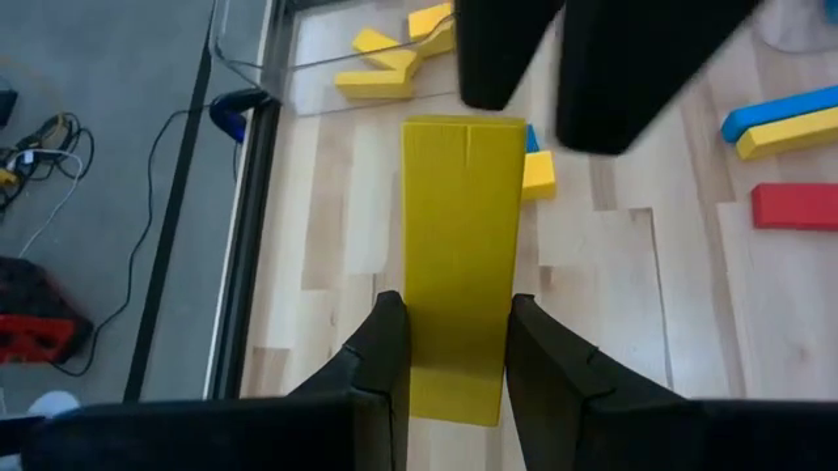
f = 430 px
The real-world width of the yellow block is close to 24 millimeters.
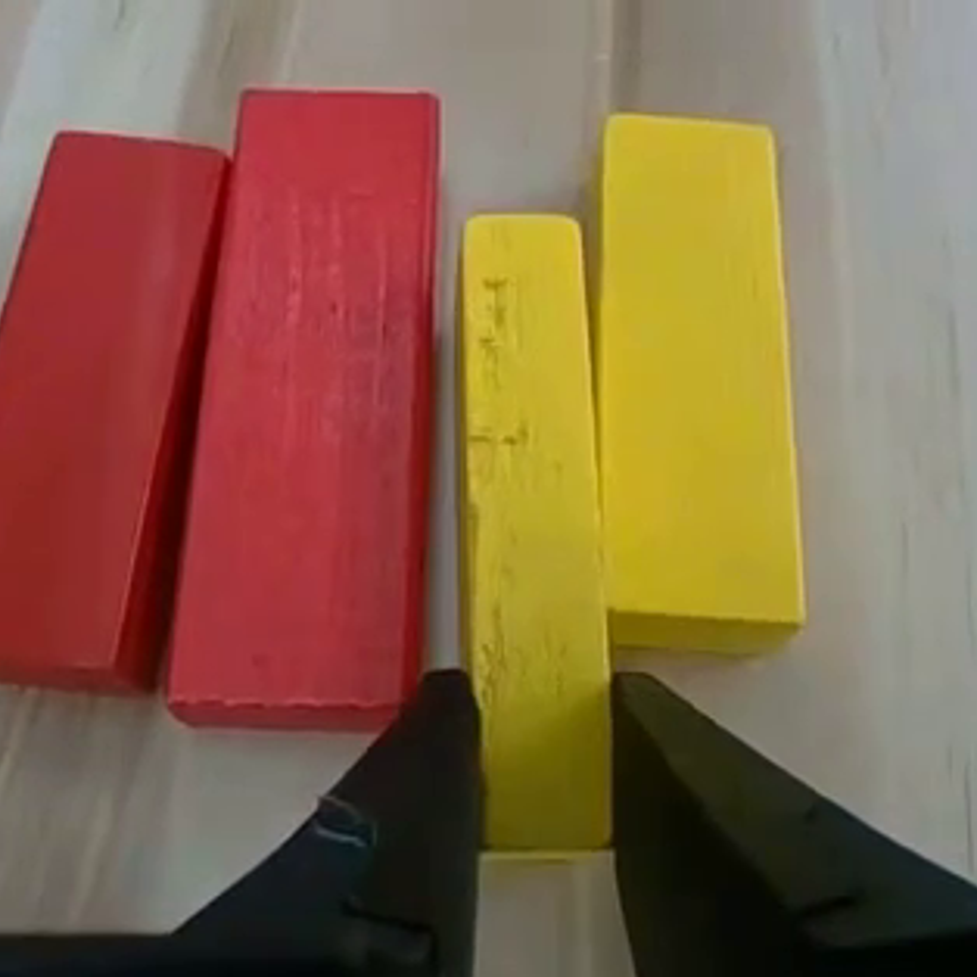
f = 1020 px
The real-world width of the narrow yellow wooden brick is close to 15 millimeters.
